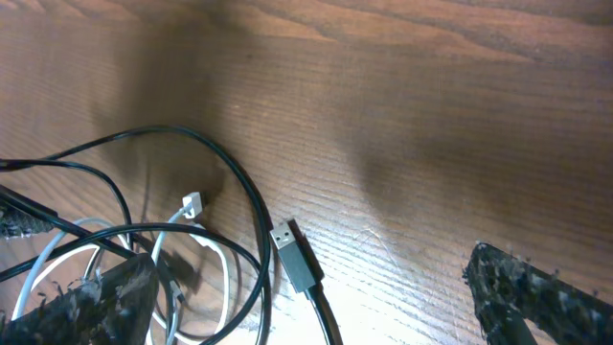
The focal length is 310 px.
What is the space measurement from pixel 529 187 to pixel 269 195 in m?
0.138

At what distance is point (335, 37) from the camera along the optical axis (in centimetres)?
19.0

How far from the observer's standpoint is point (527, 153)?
14.4cm

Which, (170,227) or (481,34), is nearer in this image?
(481,34)

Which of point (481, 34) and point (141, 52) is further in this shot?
point (141, 52)

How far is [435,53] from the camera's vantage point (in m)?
0.165

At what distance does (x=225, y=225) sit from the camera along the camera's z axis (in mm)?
210

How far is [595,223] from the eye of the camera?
0.431 feet

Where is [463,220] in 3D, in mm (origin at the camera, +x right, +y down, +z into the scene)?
(78, 24, 152)

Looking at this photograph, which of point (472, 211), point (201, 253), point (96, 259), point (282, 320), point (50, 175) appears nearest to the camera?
point (472, 211)

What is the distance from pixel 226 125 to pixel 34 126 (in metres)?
0.252

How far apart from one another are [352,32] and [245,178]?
0.113 m

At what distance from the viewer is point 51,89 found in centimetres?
31.6

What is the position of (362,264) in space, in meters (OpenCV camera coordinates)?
(0.032, 0.051, 0.170)

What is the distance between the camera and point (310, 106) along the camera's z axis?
0.193m

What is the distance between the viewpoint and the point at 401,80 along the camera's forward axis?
17.1 cm

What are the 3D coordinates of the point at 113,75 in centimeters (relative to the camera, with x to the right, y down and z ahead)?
(-17.1, -8.6, 27.6)

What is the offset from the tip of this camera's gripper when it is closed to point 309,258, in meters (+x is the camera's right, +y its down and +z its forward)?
(0.004, 0.016, 0.088)

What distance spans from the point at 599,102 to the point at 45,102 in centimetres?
43.8

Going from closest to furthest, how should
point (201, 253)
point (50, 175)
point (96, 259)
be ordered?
point (201, 253)
point (96, 259)
point (50, 175)

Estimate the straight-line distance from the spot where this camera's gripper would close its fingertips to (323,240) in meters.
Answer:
0.087

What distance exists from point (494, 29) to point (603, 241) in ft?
0.356

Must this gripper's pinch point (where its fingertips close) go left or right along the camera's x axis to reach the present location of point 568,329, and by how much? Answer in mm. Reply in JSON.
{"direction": "right", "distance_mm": 51}

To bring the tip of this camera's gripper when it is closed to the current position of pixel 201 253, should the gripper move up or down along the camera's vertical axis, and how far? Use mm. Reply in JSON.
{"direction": "down", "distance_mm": 22}

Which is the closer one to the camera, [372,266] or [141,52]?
[372,266]

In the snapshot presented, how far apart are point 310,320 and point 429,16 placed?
0.598 ft

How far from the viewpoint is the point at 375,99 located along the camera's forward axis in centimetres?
17.6
